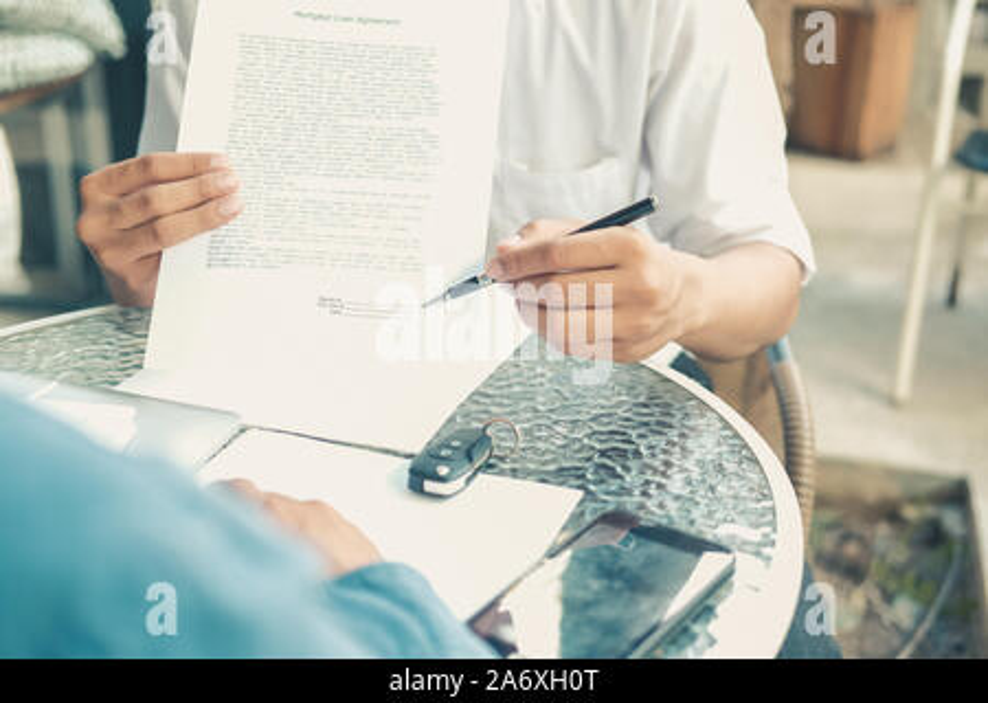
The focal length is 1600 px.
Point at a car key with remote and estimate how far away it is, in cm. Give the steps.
Pixel: (451, 464)
Edges: (411, 491), (490, 436)
Apparent size = √((490 − 411)² + (491 − 436)²) = 96 px
Physical size ≈ 5.5 cm
Distance from the camera = focal length × physical size ÷ apparent size = 1600 × 5.5 ÷ 96 = 91.7 cm
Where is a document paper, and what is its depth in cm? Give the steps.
Pixel: (411, 521)
Edges: (214, 460), (543, 552)
Apparent size = √((543 − 214)² + (552 − 460)²) = 342 px
Physical size ≈ 19.1 cm
Distance from the camera = focal length × physical size ÷ apparent size = 1600 × 19.1 ÷ 342 = 89.4 cm
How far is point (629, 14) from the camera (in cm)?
124.3
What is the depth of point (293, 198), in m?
1.00
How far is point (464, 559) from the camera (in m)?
0.85
